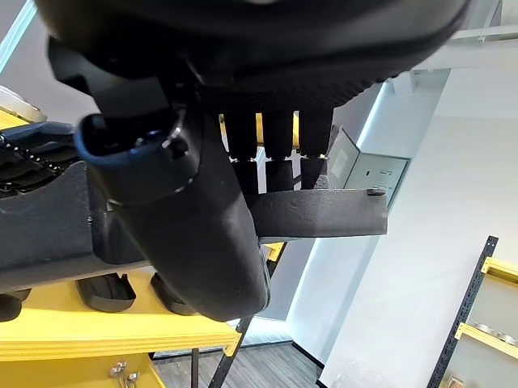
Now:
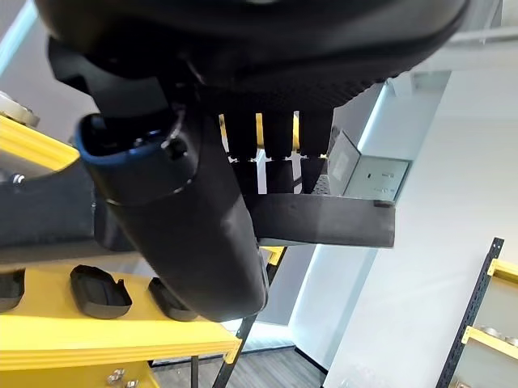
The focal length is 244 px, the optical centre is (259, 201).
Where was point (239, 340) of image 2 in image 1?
[239, 334]
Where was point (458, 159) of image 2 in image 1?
[456, 158]
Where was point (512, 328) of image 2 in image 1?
[506, 325]
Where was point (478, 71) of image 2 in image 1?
[478, 70]
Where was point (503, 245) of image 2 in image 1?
[497, 243]
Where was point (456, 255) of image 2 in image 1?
[451, 253]
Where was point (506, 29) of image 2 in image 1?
[505, 28]
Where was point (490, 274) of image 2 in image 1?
[484, 272]
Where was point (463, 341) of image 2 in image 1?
[456, 337]
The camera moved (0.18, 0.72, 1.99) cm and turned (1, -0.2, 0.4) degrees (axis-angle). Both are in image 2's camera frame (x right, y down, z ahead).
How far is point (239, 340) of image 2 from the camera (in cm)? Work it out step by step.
Same point in image 1: (239, 334)
Lens distortion: small
Without the rotation = (239, 334) rotated by (-1, 0.2, -0.4) degrees = (241, 340)
Parallax in x = 241 - 239 = 2 px, too small to triangulate
Depth by eye ≈ 82.7 cm
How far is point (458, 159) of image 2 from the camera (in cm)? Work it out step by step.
Same point in image 1: (456, 158)
Lens distortion: small
Without the rotation = (456, 158) rotated by (-1, 0.2, -0.4) degrees = (457, 161)
Parallax in y = 161 - 159 = 2 px, too small to triangulate
Depth by eye ≈ 166.8 cm
